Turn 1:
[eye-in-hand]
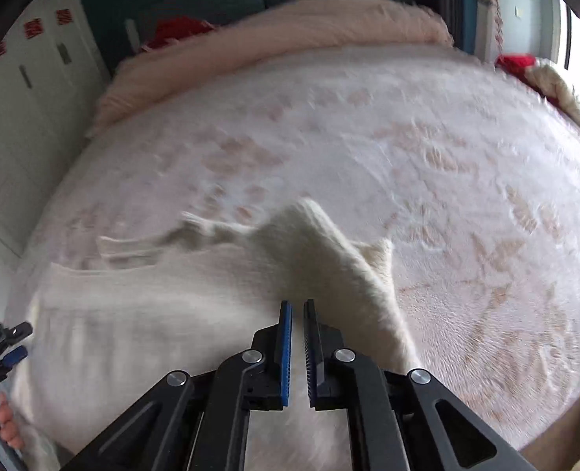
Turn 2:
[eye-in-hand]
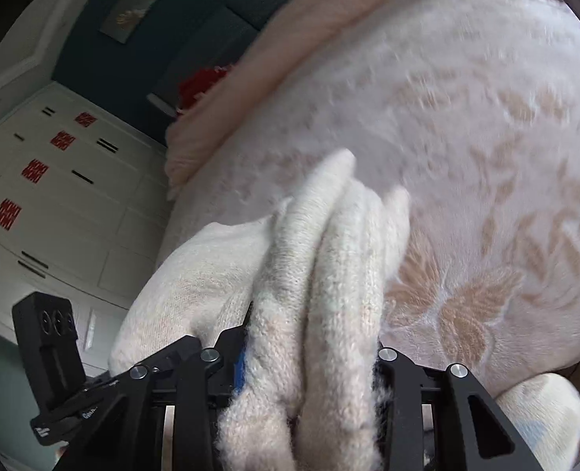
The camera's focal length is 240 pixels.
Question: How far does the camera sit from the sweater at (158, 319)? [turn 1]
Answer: 16.3 centimeters.

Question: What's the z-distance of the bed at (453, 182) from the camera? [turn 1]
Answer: 22.2 centimeters.

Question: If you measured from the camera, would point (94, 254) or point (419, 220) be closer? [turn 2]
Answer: Point (419, 220).

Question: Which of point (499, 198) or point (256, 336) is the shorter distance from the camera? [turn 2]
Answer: Point (256, 336).

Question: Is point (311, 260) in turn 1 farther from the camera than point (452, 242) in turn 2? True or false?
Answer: False.

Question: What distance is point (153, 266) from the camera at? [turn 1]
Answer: 21.0 centimeters.

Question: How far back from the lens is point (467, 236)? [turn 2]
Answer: 17.5 centimeters.

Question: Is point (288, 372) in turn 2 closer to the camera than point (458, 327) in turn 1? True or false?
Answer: True.

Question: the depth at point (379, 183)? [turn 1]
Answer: 23.9 centimeters.

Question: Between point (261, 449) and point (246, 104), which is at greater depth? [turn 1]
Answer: Point (246, 104).

